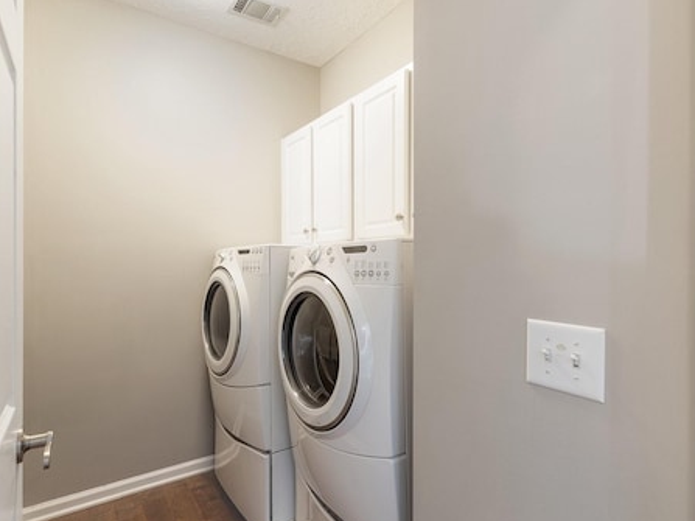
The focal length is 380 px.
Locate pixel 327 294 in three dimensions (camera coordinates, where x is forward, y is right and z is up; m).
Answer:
(1.30, -0.08, -0.12)

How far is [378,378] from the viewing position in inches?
45.7

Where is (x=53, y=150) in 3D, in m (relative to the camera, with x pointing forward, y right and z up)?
(1.75, -1.47, 0.55)

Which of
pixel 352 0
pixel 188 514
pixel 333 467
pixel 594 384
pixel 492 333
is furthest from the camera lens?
pixel 352 0

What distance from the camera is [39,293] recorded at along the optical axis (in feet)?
5.54

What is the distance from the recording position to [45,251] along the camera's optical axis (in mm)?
1715

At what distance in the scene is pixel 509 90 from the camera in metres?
0.83

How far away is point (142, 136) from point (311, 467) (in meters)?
1.89

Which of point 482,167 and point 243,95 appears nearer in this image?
point 482,167

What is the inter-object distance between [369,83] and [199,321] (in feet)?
5.76

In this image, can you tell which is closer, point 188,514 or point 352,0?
point 188,514

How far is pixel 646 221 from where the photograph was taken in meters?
0.65

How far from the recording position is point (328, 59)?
106 inches

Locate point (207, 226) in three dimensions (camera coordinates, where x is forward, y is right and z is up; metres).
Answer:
(2.25, -0.87, 0.20)

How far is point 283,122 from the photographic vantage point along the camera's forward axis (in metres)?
2.59

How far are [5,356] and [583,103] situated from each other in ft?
3.56

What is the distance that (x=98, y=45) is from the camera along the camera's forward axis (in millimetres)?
1897

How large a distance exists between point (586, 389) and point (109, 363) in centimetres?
208

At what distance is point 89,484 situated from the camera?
178 cm

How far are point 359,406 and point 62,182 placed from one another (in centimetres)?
180

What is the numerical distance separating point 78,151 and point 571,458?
2.28 meters

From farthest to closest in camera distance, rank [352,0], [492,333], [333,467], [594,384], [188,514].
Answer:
[352,0] > [188,514] > [333,467] > [492,333] > [594,384]

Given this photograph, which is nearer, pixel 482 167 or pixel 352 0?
pixel 482 167
